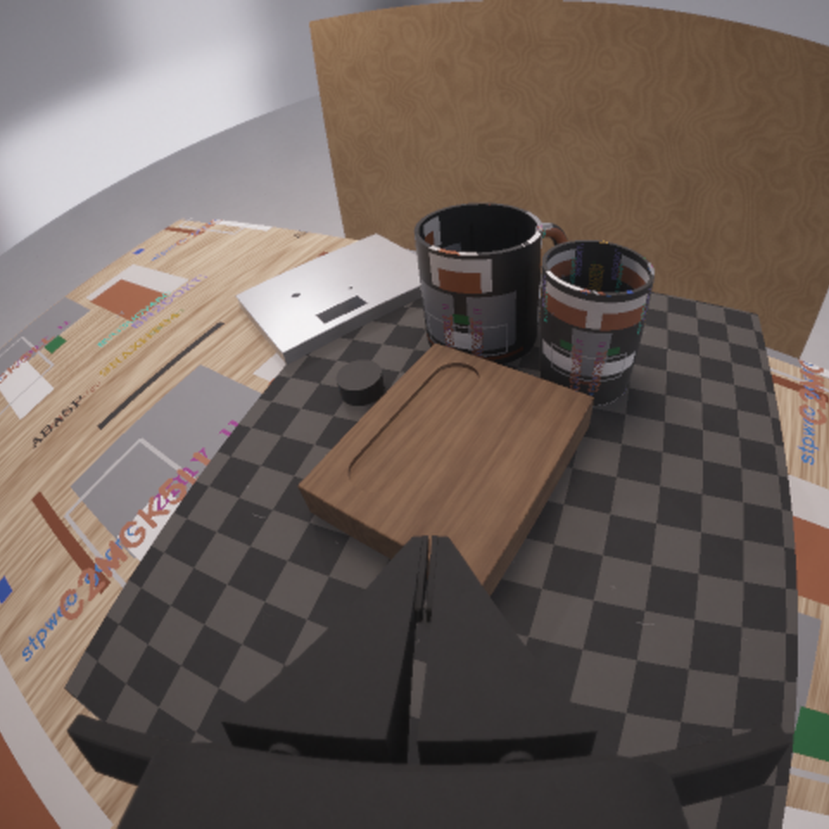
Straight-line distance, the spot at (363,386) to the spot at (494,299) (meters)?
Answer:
0.091
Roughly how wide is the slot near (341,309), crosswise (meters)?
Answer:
0.017
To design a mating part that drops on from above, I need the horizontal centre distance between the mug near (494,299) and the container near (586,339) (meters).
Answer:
0.079
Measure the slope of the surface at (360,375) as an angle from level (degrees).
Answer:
0
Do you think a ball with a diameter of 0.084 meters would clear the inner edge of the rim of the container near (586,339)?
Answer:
nope
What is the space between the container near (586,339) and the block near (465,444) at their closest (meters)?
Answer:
0.011
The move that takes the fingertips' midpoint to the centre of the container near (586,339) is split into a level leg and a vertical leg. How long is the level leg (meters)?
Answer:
0.175
